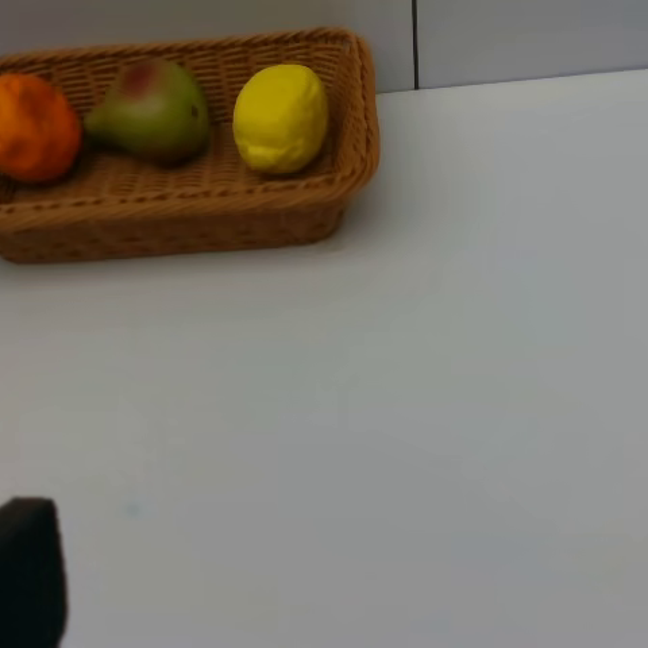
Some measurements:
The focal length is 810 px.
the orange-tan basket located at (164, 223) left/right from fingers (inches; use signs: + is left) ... +5.1
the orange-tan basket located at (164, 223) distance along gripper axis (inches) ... 15.9
